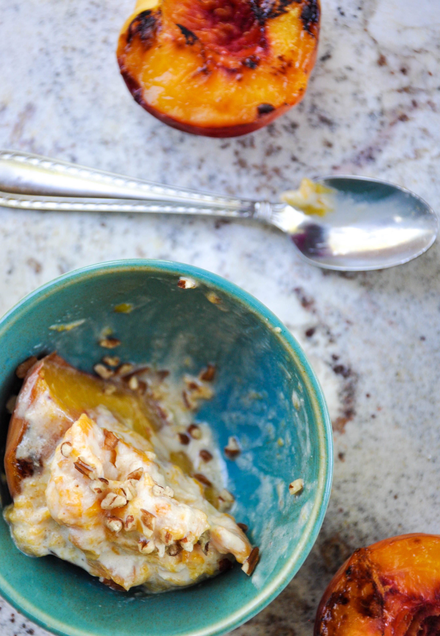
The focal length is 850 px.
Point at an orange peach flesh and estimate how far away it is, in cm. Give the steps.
Location: (65, 411)
Endpoints: (7, 441), (121, 386)
Size in pixels = √((121 − 7)² + (441 − 386)²) = 127 px
Physical size ≈ 4.1 cm
Depth = focal length × physical size ÷ size in pixels = 850 × 4.1 ÷ 127 = 27.4 cm
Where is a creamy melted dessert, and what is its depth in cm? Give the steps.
Location: (120, 478)
Endpoints: (19, 394), (250, 572)
Size in pixels = √((250 − 19)² + (572 − 394)²) = 292 px
Physical size ≈ 9.2 cm
Depth = focal length × physical size ÷ size in pixels = 850 × 9.2 ÷ 292 = 26.8 cm
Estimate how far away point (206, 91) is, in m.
0.29
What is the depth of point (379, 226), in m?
0.32
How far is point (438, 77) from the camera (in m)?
0.33
